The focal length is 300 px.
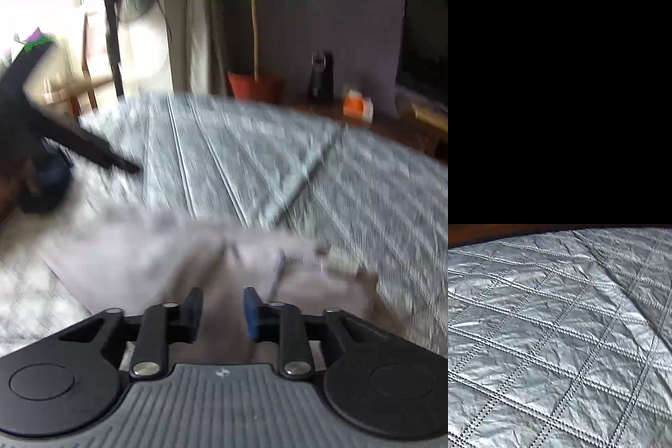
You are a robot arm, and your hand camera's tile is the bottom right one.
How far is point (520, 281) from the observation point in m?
0.380

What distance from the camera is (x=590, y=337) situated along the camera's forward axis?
12.21 inches

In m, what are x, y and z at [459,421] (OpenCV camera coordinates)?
(-0.080, 0.068, 0.226)

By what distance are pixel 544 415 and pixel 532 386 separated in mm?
32

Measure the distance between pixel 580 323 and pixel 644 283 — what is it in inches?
5.11

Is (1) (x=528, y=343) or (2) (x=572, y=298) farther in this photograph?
(2) (x=572, y=298)

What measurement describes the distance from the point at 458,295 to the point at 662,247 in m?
0.347

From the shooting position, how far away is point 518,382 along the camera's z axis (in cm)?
26.1

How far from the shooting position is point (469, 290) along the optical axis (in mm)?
364

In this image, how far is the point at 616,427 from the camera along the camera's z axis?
23.3cm

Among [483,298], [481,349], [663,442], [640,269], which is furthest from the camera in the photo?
[640,269]

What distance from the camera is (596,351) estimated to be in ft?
0.973

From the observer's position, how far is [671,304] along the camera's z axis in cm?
36.7

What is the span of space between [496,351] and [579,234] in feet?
0.970

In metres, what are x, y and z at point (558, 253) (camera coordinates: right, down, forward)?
(0.002, -0.124, 0.444)

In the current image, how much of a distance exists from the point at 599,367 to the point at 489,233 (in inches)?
28.81

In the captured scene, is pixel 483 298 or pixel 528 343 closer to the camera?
pixel 528 343

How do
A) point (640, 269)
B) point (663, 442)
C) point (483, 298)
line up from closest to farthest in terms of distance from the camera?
point (663, 442)
point (483, 298)
point (640, 269)

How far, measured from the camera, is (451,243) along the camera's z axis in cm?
84.7

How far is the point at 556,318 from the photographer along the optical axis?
32.9 cm

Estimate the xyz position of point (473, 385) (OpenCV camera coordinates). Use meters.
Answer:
(-0.076, 0.043, 0.258)

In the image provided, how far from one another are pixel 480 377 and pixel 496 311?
97 mm

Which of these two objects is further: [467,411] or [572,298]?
[572,298]
